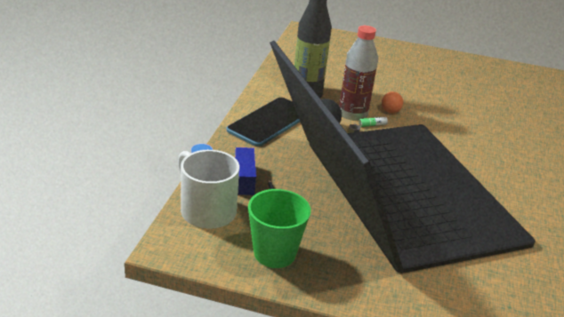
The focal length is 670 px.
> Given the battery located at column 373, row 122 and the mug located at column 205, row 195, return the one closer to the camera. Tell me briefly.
It's the mug.
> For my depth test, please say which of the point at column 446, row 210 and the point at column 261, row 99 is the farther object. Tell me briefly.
That would be the point at column 261, row 99.
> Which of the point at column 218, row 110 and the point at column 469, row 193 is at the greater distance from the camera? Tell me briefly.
The point at column 218, row 110, by depth.
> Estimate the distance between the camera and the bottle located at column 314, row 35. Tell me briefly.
Estimated at 119.0cm.
